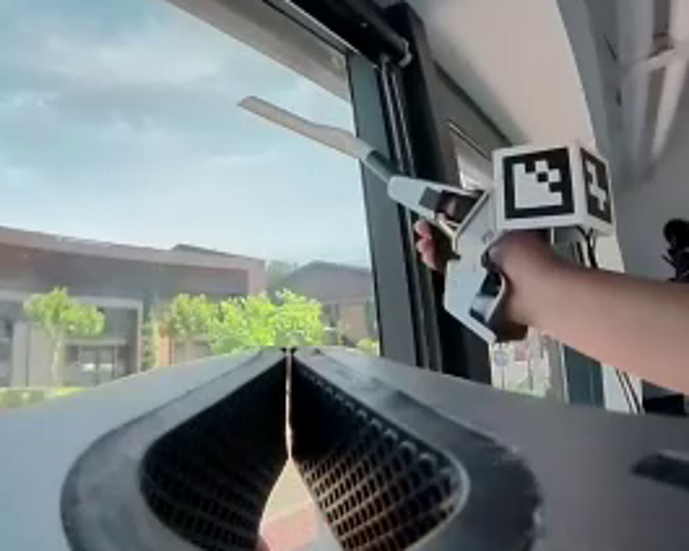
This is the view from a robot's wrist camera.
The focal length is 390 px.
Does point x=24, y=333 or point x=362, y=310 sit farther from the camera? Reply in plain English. Looking at point x=24, y=333 and point x=362, y=310, the one further back is point x=362, y=310.
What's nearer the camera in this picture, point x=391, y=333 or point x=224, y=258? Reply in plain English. In the depth comparison of point x=391, y=333 and point x=224, y=258, the closer one is point x=224, y=258.
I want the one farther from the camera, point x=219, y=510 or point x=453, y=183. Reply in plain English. In terms of distance to the camera, between point x=219, y=510 and point x=453, y=183 the larger belongs to point x=453, y=183.
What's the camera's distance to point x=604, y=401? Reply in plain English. In camera coordinates, point x=604, y=401 has a depth of 2598mm.
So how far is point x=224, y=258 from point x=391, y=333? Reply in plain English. The 3D distance between point x=224, y=258 and point x=391, y=333 comes to 275mm.
